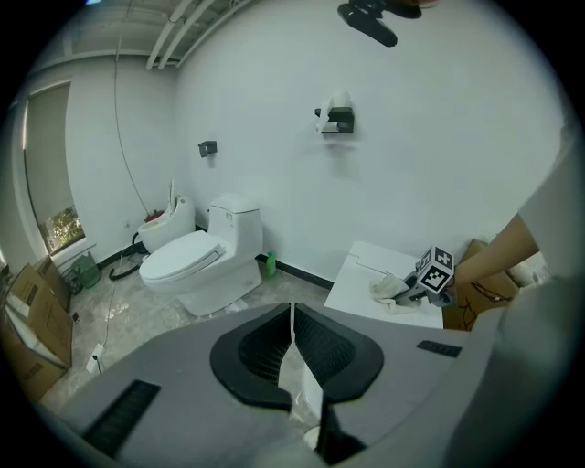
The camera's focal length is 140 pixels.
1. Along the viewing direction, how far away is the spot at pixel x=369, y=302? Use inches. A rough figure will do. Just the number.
14
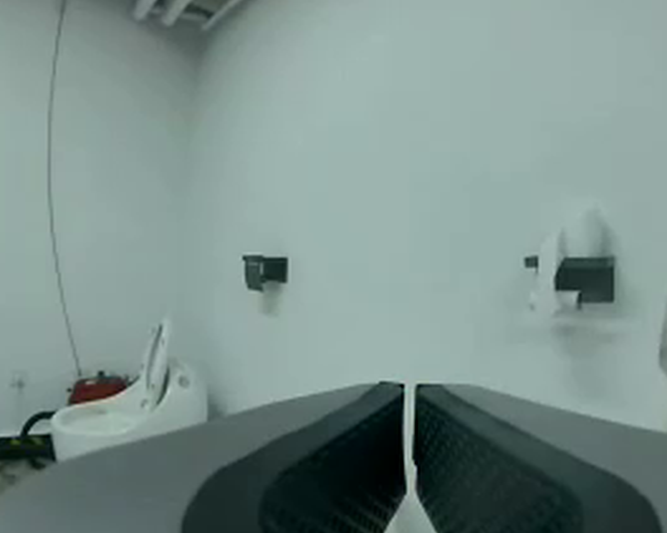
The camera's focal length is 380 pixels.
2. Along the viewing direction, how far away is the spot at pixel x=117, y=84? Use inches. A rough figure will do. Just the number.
84
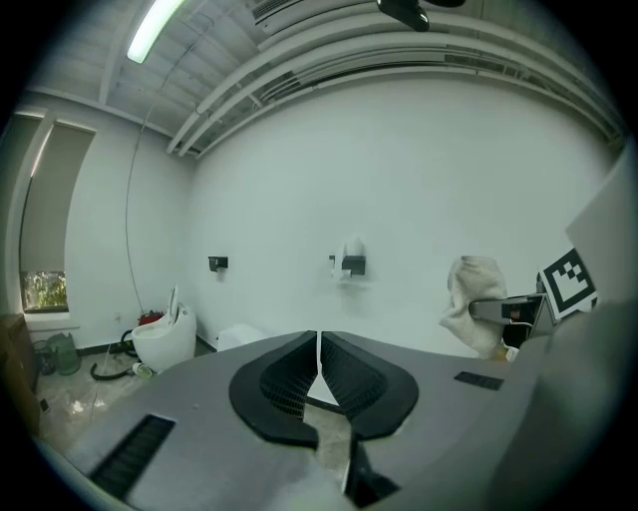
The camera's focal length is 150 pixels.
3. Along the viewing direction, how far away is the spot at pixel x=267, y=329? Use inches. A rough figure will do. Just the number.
41
